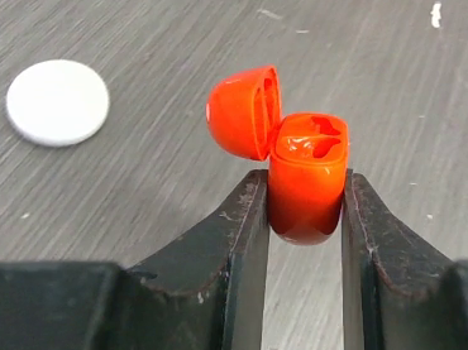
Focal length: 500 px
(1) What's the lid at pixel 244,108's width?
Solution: 2.0 cm
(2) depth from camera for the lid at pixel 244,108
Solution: 12.4 cm
